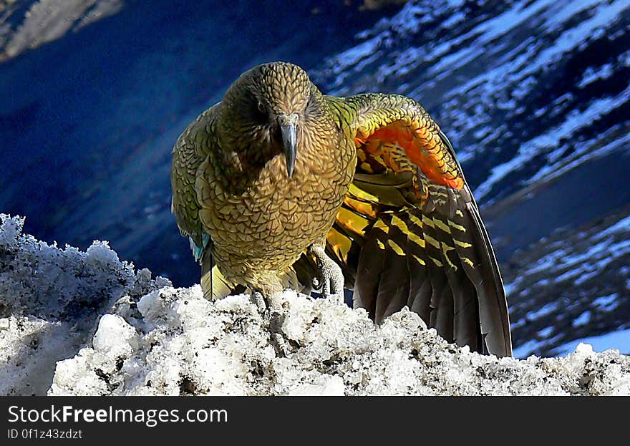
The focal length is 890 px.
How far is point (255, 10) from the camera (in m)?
1.23
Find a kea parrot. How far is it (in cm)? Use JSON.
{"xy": [337, 205], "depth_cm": 89.9}
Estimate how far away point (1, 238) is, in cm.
96.2
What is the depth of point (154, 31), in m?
1.22
